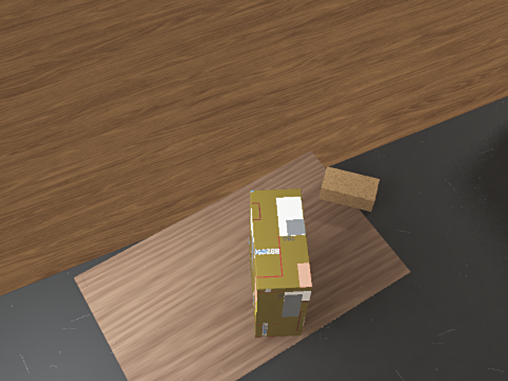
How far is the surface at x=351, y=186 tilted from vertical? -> 90°
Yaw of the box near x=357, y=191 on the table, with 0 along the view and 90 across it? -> 75°
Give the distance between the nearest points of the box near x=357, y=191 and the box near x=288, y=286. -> 11.3 centimeters
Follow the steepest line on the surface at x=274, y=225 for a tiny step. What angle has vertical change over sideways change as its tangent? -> 0°
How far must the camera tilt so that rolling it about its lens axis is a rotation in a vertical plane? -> 59°
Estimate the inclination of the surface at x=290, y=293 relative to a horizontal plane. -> 90°
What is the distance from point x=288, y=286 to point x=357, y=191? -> 32.7 centimeters
